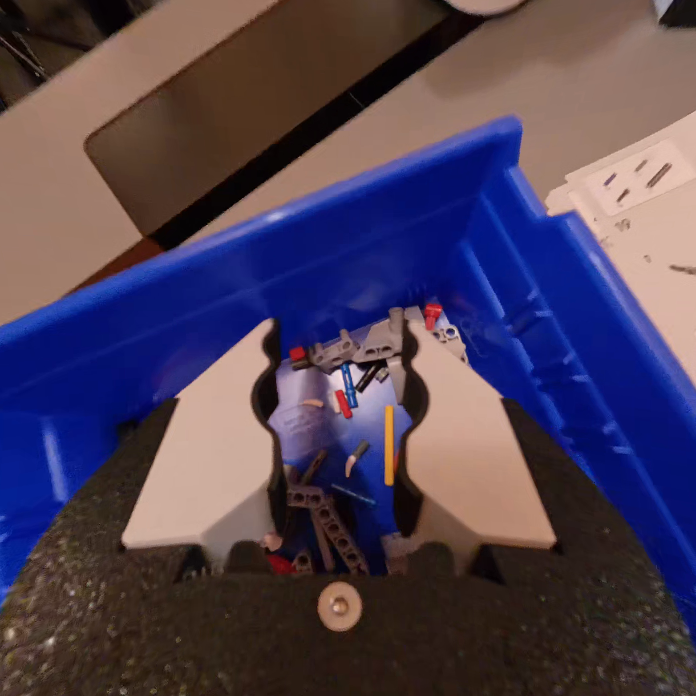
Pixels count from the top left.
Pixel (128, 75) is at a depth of 26.1 cm.
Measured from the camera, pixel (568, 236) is 9.9 cm away.
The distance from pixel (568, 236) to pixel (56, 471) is 20.3 cm.
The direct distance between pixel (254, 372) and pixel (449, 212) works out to 8.9 cm.
